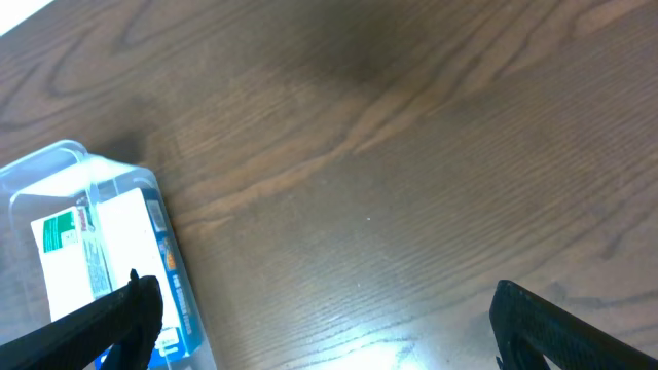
How far do the arm's fingertips sit from the container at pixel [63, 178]?
roughly 351 mm

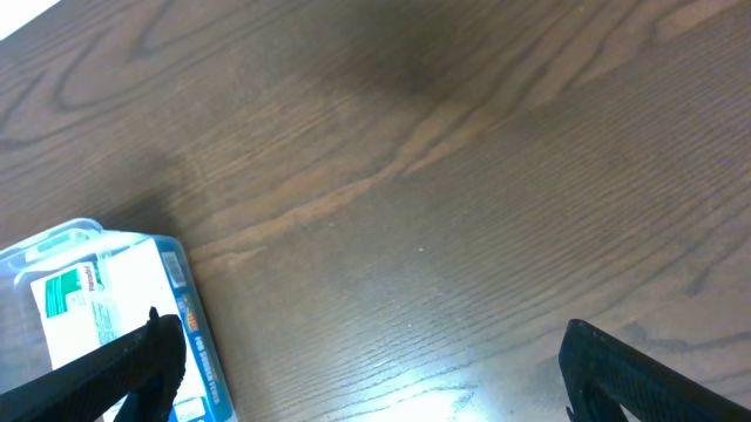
How far do the arm's fingertips sit from the container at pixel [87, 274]?
roughly 317 mm

